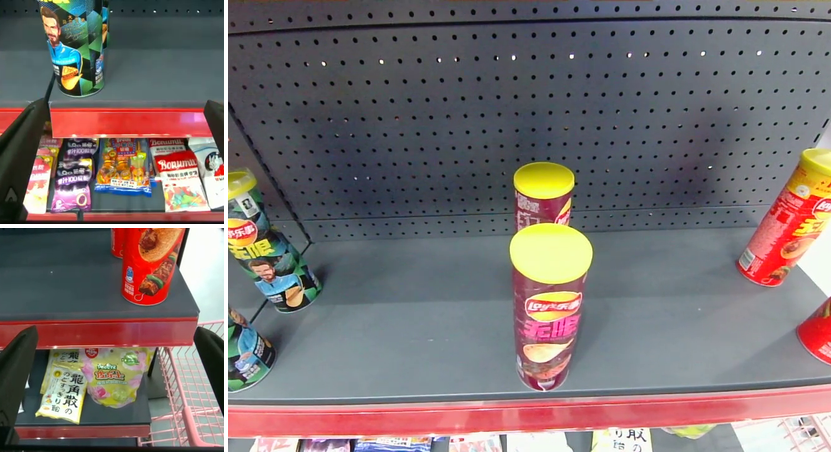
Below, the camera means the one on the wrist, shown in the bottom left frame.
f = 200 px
### In this picture, how far from the camera is the green packet located at (115, 377)?
A. 54 cm
B. 85 cm
A

### does the camera sit more than 50 cm from the yellow packet located at (66, 390)
A. Yes
B. No
A

### In the actual world, the green packet located at (115, 377) is how far from the yellow packet located at (66, 390)?
A. 60 cm
B. 40 cm
C. 26 cm
D. 18 cm
D

